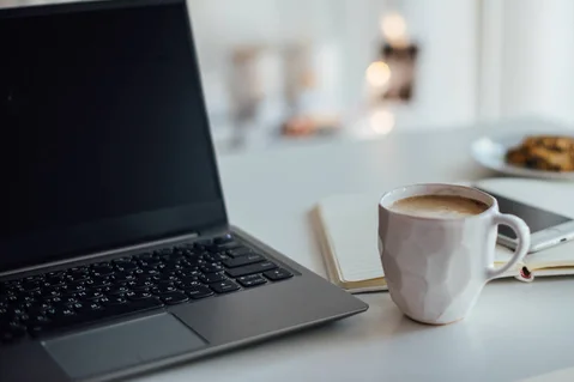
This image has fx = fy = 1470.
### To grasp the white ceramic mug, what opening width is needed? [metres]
About 0.11m.

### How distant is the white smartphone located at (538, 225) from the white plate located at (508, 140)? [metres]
About 0.33m.

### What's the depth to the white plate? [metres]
About 1.54m.

